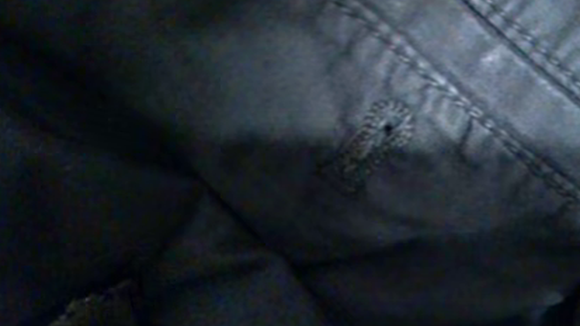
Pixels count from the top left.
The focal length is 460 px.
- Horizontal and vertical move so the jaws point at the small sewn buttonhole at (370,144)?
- 0.3 centimeters right, 2.7 centimeters up.
